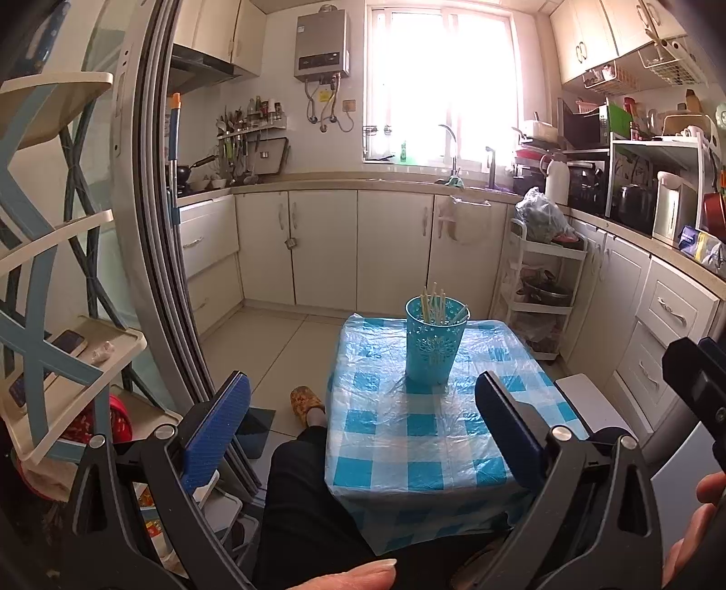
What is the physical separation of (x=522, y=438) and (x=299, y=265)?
1499 millimetres

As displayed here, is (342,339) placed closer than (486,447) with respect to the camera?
No

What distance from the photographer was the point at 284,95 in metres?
1.545

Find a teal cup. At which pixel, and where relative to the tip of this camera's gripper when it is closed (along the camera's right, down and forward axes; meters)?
(435, 342), offset (0.137, 0.053, 0.367)

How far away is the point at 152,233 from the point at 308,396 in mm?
771

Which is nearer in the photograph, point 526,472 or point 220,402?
point 526,472

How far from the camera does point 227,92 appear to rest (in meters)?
1.499

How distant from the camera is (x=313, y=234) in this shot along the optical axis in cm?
141.4

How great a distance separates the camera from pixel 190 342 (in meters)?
0.439

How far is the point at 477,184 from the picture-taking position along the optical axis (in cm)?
159.6

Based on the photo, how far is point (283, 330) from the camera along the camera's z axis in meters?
1.488

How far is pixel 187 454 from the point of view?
0.060 meters

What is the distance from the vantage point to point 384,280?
1444 millimetres

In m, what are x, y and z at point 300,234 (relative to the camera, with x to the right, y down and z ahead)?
(-0.318, -0.318, 1.424)

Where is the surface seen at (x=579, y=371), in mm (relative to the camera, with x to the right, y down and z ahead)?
(984, 344, 939)

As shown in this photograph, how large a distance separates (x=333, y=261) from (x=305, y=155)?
2.841ft

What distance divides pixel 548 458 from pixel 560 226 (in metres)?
1.194
